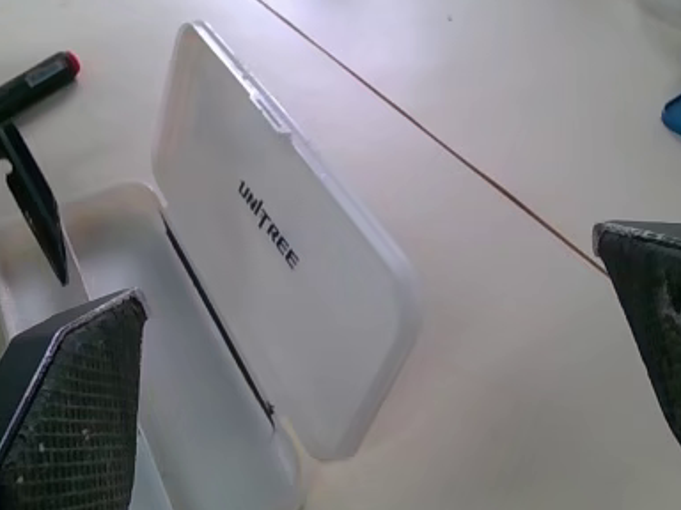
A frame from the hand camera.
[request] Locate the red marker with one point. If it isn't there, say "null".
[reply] (23,85)
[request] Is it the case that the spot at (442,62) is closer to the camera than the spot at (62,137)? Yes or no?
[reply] No
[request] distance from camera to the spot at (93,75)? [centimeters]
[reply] Its depth is about 44 cm.
